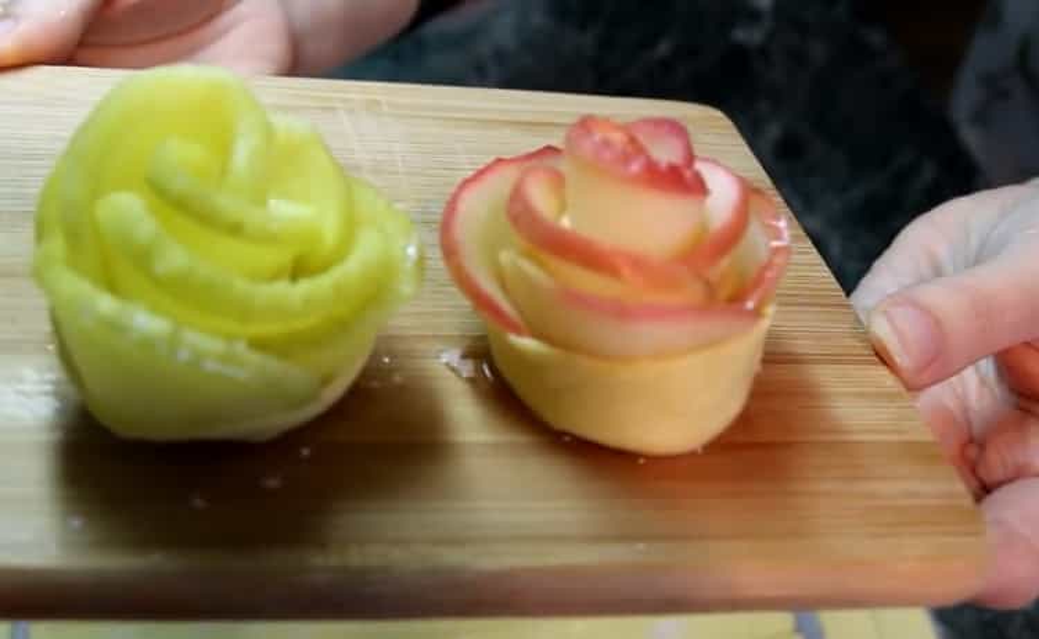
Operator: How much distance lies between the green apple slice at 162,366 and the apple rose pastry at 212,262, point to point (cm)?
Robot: Straight line: 2.1 centimeters.
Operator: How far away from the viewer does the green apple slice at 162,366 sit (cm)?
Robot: Roughly 33.1 centimeters from the viewpoint.
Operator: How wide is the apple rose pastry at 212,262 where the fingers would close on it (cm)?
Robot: 6.7 centimeters
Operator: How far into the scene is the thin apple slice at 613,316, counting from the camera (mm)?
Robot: Estimated at 352 millimeters.
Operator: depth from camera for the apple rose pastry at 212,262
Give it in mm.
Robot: Roughly 340 millimeters from the viewpoint.
